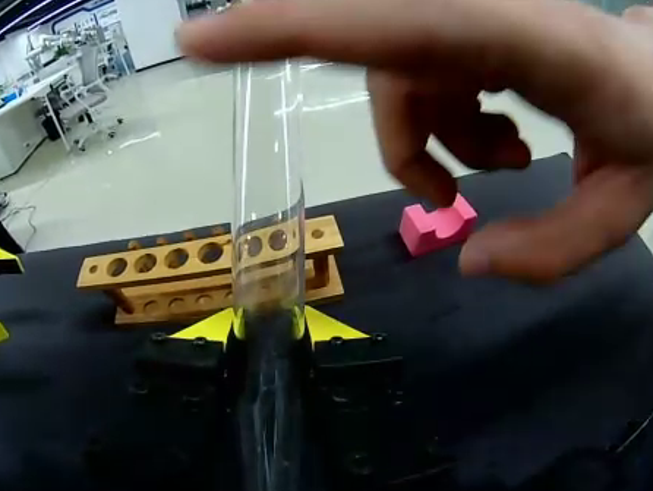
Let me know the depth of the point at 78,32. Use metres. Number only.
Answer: 2.523
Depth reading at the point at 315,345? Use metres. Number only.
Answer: 0.094
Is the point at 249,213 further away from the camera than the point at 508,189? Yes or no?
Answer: no
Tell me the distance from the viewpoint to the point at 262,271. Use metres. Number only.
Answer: 0.102
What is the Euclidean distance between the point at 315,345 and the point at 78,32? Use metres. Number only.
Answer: 5.166
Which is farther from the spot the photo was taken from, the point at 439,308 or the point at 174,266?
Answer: point at 439,308
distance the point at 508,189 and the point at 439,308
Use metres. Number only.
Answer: 0.238
